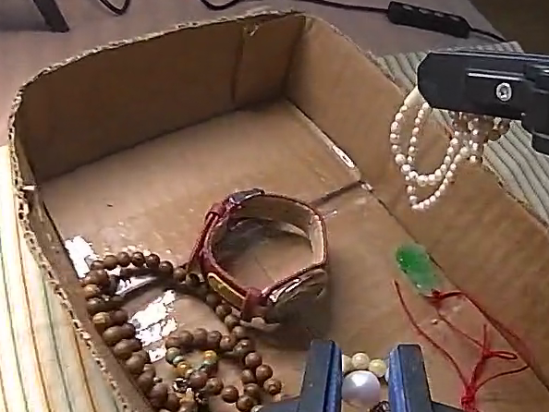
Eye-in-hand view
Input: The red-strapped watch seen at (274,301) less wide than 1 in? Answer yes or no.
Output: No.
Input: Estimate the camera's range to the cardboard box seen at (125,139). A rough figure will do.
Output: 10 in.
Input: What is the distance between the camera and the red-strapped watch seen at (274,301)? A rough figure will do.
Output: 9 in.
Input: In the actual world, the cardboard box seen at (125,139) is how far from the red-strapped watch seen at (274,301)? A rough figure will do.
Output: 5 in.
